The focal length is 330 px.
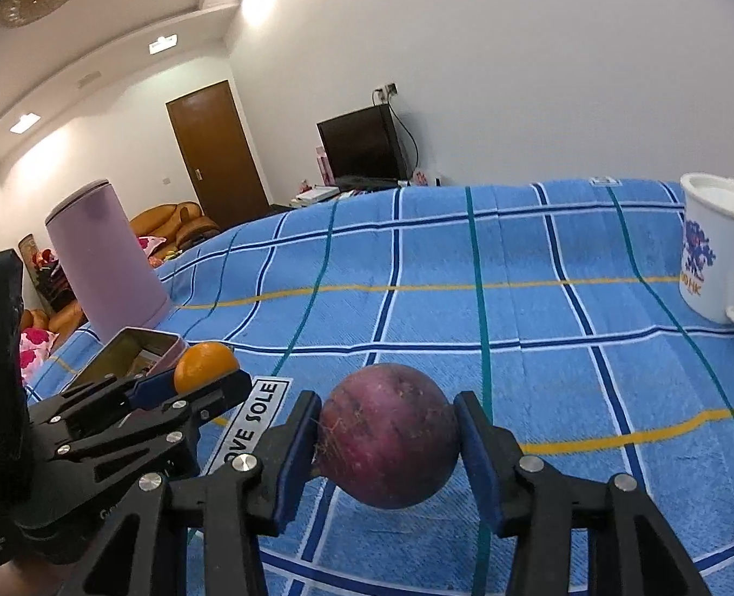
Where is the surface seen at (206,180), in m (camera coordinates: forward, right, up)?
(3.766, -2.083, 1.531)

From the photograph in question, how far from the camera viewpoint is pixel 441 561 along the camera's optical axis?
106 mm

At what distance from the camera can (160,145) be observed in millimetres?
3280

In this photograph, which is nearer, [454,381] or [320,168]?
[454,381]

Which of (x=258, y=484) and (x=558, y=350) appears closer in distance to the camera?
(x=258, y=484)

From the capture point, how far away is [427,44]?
3.989 ft

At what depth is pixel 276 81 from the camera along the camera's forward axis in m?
2.56

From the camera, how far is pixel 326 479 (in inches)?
6.07

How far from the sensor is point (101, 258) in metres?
0.34

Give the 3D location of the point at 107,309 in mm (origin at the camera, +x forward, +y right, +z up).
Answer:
(357, -361, -11)

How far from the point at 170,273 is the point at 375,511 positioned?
1.688ft

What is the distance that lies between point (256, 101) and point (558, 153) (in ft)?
10.99

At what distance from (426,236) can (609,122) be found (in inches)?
41.58

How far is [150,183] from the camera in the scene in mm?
3364

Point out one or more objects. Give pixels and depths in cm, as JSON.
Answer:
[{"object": "round purple fruit", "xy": [389, 435], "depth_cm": 8.9}, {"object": "orange", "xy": [203, 364], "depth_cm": 15.9}]

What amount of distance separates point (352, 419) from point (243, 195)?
456.3cm

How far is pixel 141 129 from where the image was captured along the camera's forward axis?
3.06 metres

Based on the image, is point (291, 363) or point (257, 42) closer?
point (291, 363)
